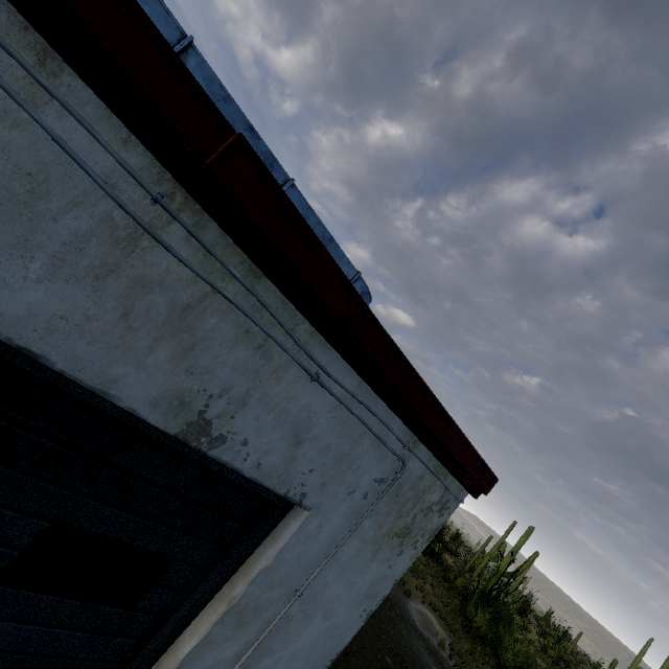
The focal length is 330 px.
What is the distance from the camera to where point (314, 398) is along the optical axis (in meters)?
1.80

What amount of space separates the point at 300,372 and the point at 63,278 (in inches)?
40.1

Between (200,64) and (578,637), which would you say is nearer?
(200,64)

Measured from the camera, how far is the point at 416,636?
12.4 meters

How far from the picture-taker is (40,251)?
1.09 meters

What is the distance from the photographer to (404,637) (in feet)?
37.3

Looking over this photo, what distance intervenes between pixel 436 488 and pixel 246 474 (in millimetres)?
1623

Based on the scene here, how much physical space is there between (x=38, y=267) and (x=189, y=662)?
7.53 ft

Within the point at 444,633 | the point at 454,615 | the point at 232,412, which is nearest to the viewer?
the point at 232,412

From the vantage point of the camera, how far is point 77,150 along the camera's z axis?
1062 millimetres

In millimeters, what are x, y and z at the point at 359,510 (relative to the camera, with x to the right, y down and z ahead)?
(166, 1192, 2264)

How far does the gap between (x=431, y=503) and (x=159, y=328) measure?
7.89ft

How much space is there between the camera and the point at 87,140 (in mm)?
1065

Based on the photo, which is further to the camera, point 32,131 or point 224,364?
point 224,364

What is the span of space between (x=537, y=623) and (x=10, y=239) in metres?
99.1

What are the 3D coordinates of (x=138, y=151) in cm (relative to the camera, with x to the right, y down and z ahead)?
(-66, -62, 113)

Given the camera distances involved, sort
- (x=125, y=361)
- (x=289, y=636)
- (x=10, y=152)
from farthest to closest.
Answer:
1. (x=289, y=636)
2. (x=125, y=361)
3. (x=10, y=152)

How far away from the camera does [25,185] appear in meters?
1.03

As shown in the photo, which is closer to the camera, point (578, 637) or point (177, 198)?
point (177, 198)

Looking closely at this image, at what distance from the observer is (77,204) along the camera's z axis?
43.4 inches

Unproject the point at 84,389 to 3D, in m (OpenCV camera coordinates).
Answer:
(-1.03, 0.22, 1.37)

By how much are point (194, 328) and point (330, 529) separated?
5.30ft

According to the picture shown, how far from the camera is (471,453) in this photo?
8.41ft
